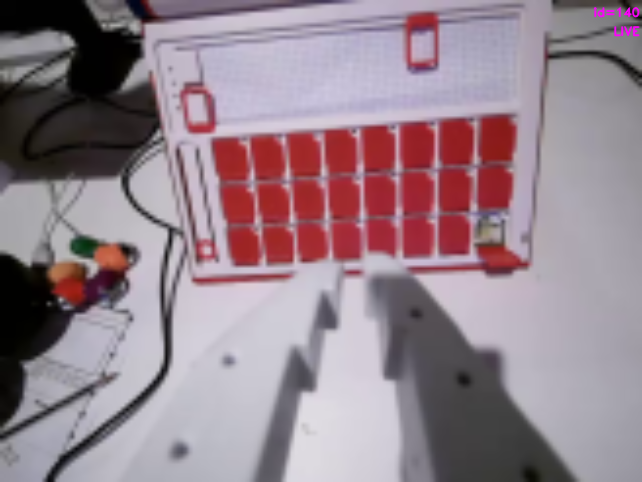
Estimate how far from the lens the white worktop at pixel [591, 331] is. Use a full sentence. Along the camera's viewing axis, the white worktop at pixel [591, 331] is 28.3 centimeters out.
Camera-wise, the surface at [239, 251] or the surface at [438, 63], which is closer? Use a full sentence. Looking at the surface at [239, 251] and the surface at [438, 63], the camera sits closer to the surface at [438, 63].
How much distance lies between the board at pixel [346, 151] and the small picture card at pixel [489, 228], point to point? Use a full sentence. A string stretched from the board at pixel [346, 151] to the small picture card at pixel [489, 228] would measure 14.1 centimeters.
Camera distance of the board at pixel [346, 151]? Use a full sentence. The image puts the board at pixel [346, 151] at a depth of 29.1 centimeters.
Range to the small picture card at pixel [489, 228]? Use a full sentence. The range from the camera to the small picture card at pixel [489, 228] is 30.3 centimeters.
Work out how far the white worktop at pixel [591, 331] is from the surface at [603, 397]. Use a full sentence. The direct distance between the white worktop at pixel [591, 331] and the surface at [603, 397] works out to 5.0 centimeters.
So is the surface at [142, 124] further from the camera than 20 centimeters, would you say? Yes.
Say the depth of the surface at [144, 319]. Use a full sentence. The surface at [144, 319] has a depth from the camera of 32.7 centimeters.
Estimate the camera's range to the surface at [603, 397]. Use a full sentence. The distance from the camera to the surface at [603, 397] is 25.8 centimeters.
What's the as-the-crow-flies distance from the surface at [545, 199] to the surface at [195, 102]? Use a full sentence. The surface at [545, 199] and the surface at [195, 102] sit about 34.0 centimeters from each other.
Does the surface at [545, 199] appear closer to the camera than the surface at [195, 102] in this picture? No.
